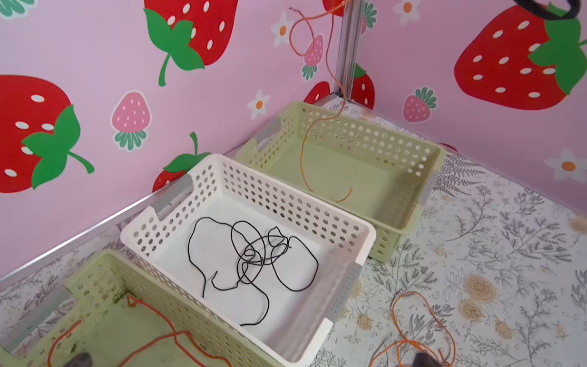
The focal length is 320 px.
Input: depth from camera for the spot at [258, 39]
(Unit: centimetres)
Output: Around 62.5 cm.
Input: How far does the camera sit from the spot at [302, 284] in centimetres?
Output: Around 46.7 cm.
Input: In this image, which is closer: the spot at [131, 10] or the spot at [395, 188]?
Output: The spot at [131, 10].
Input: Could you estimate how far the spot at [321, 245] is from the camera in centimetres?
Output: Around 50.9 cm.
Input: Report the depth value at the spot at [6, 143]. (Unit: centimetres)
Output: Around 39.5 cm.
Input: Range to the spot at [75, 252] in centimetres?
Output: Around 48.5 cm.
